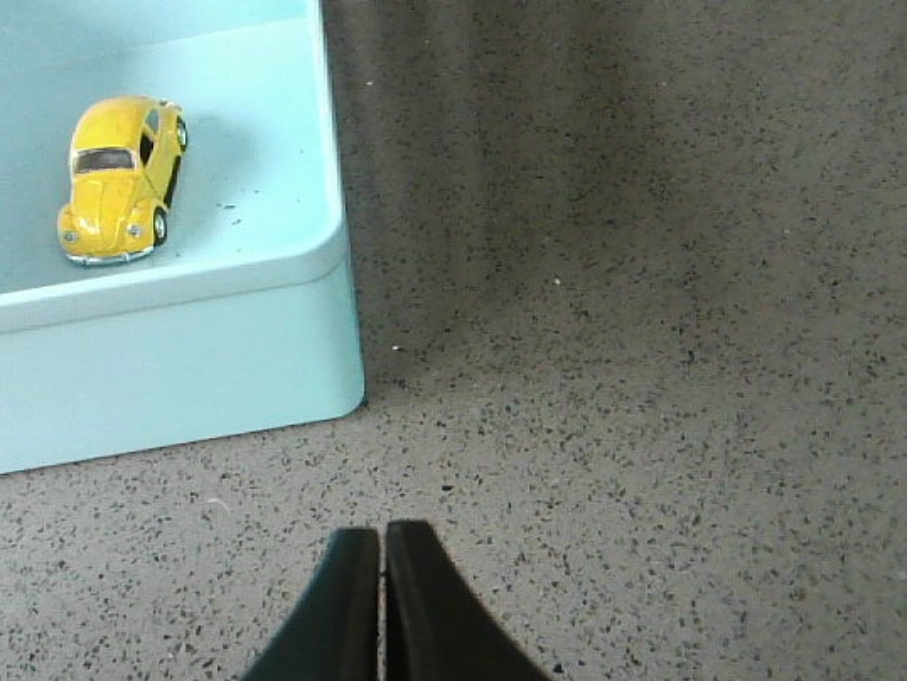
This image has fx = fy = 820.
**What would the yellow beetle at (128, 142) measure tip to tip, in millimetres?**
85 mm

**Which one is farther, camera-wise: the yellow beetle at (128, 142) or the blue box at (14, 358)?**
the yellow beetle

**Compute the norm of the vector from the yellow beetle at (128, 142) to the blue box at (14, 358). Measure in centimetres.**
16.1 cm

